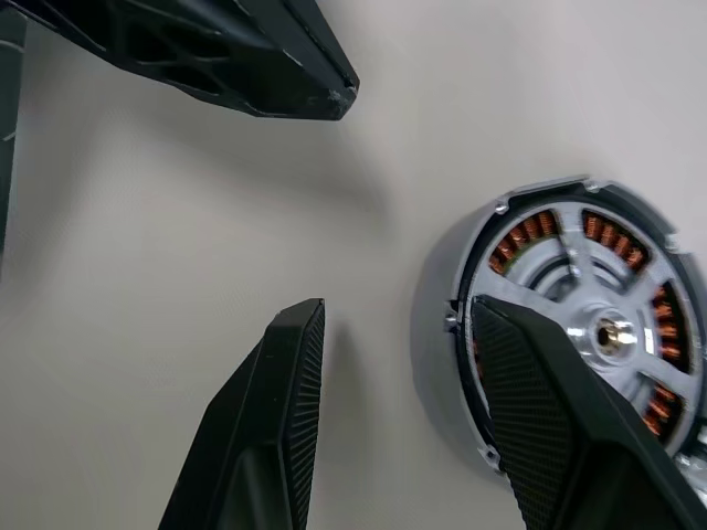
camera range to the surface at (x=246, y=275) (centimetres)	12
distance camera to the surface at (x=144, y=296) (centimetres)	12
lens-to-surface at (x=268, y=330) distance (centimetres)	8
closer to camera (the surface at (x=350, y=135) vs the surface at (x=282, y=44))	surface at (x=282, y=44)
the surface at (x=119, y=322) depth (from camera) (centimetres)	11
